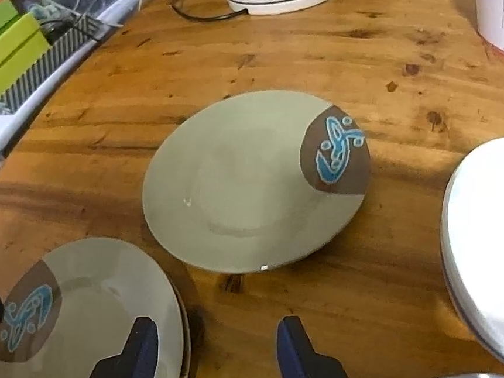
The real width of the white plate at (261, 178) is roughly 15 centimeters.
